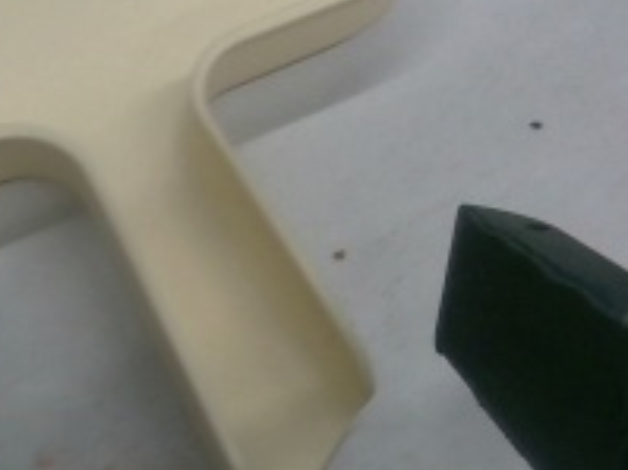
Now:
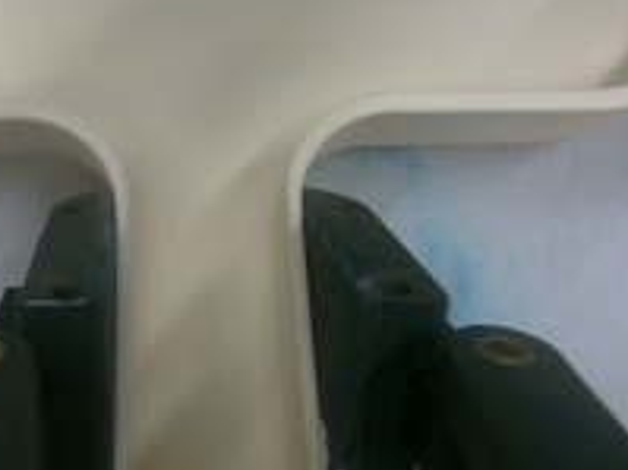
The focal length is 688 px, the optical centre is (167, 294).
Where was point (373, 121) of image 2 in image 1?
moved
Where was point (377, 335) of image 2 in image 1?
on the gripper
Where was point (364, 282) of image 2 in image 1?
on the gripper
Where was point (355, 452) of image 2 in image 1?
on the gripper
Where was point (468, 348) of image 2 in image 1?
on the gripper
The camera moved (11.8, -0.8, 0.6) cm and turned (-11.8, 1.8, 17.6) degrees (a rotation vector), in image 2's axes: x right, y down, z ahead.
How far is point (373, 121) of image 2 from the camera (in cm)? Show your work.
Same point in image 1: it moved, so can't triangulate
Depth: about 9.5 cm
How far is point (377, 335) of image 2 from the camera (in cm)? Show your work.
Same point in image 1: it moves with the camera, so can't triangulate
Depth: about 7.2 cm
